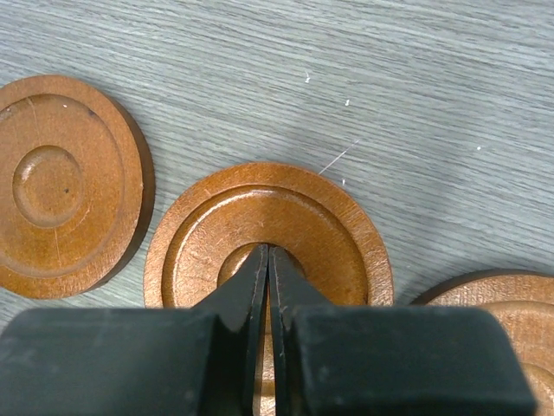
**Question:** I want to know the distance between the gripper fingertips and the wooden coaster at (78, 169).
**Answer:** My estimate: 4.1in.

